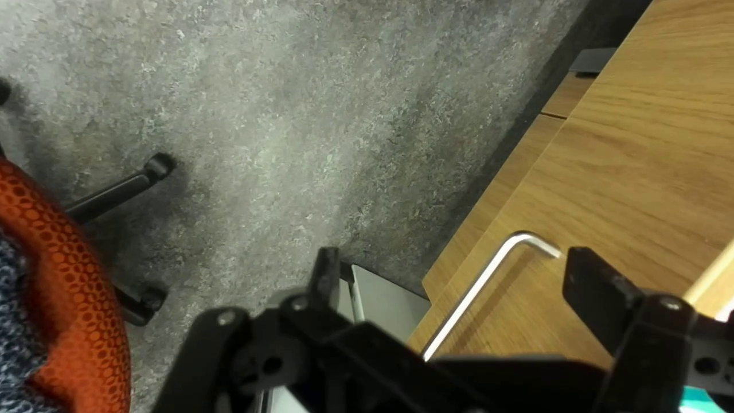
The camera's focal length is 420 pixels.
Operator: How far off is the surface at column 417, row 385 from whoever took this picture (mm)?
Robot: about 79 mm
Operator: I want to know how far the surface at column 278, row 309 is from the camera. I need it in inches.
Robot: about 4 in
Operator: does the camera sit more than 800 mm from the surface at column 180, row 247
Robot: yes
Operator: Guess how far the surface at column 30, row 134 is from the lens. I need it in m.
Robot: about 0.93 m
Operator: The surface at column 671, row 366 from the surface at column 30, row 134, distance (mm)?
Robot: about 1180 mm
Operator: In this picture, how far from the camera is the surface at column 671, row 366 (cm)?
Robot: about 8 cm
